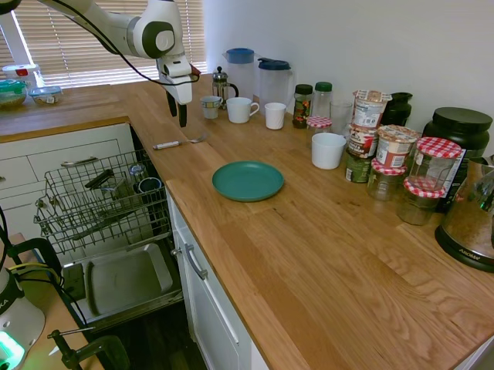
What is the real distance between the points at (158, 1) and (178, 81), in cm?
19.2
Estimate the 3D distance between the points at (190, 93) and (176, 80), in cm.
5.2
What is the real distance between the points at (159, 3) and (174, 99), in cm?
29.4
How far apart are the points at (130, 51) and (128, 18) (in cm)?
7.3
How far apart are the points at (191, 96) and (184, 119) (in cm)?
10.4
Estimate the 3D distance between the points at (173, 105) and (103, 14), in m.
0.33
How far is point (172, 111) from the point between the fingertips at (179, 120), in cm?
4.4
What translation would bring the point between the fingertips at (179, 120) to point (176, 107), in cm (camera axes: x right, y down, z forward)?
-1.3, -4.6, 1.1
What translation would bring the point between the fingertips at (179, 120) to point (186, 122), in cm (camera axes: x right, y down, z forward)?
3.1, 1.6, -3.8
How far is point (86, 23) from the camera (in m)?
0.68
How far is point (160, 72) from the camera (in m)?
0.95
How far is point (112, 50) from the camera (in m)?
0.78
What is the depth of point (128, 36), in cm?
72.0
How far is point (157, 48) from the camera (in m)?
0.73
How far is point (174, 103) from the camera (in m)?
0.99
